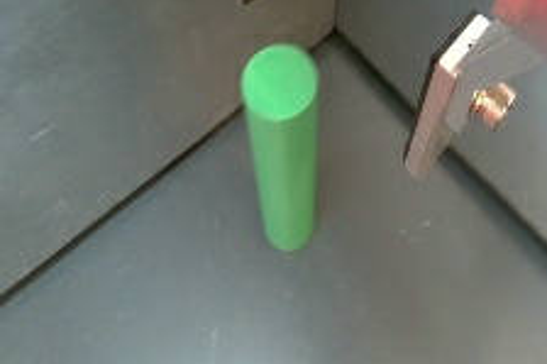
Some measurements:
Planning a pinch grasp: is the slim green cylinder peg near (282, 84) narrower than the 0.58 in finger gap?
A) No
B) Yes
A)
